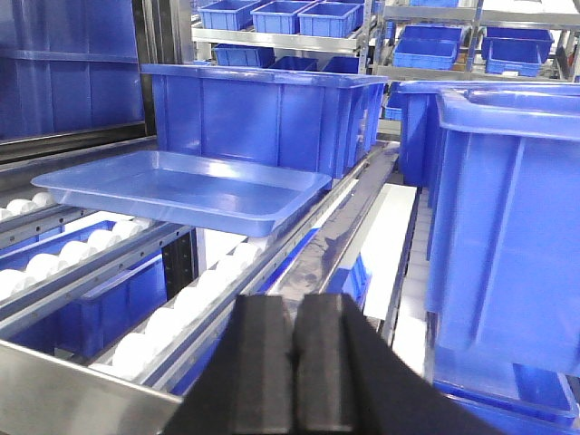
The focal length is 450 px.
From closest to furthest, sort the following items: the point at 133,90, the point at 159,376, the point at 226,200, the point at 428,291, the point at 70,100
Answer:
the point at 159,376 < the point at 428,291 < the point at 226,200 < the point at 70,100 < the point at 133,90

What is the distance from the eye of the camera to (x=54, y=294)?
15.41 inches

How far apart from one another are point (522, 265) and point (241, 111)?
505 mm

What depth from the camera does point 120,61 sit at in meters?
0.940

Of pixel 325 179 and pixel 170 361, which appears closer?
pixel 170 361

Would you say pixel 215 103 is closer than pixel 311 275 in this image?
No

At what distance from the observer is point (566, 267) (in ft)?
0.907

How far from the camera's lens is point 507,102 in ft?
1.922

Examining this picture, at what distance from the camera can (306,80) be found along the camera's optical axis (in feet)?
2.127

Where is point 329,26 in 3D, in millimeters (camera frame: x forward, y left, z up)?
(2480, -220, 972)

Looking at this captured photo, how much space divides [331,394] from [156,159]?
28.51 inches

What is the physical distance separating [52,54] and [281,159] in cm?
46.6

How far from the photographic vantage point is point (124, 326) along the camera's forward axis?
1196 mm

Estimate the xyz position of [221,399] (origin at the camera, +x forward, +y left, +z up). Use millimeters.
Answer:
(74, 11, -32)

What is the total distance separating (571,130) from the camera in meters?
0.244

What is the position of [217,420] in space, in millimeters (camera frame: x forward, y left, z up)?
(69, 11, -33)

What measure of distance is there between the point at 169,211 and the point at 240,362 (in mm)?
429

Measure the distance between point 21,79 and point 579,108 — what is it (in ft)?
2.803

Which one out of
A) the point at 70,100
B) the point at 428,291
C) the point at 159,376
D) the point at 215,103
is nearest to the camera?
the point at 159,376

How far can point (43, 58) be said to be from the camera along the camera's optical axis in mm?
797

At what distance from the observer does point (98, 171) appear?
2.134 feet

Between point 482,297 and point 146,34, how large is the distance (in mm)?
805

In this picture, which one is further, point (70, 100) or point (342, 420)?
point (70, 100)
